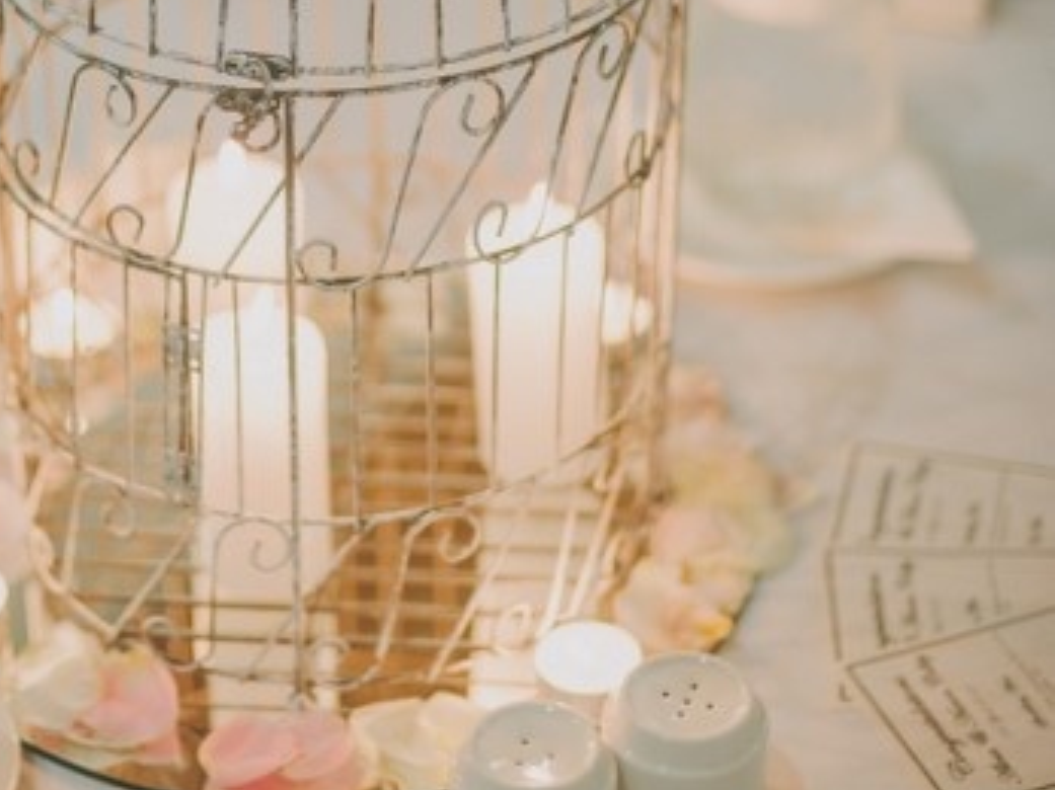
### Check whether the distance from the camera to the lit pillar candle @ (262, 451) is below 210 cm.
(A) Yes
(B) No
A

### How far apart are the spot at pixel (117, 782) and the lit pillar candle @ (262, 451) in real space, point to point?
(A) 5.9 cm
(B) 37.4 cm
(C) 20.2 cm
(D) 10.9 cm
D

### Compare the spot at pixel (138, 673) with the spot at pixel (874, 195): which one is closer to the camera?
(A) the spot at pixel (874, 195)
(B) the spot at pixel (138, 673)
B

